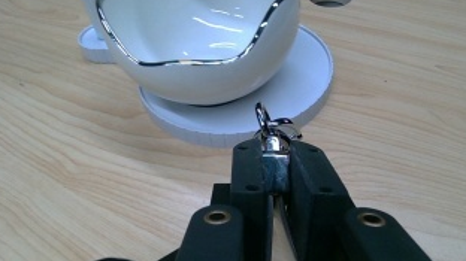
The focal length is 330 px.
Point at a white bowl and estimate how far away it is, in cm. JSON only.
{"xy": [197, 33], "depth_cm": 26.8}
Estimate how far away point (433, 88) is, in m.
0.267
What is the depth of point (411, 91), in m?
0.267
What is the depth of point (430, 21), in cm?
33.1
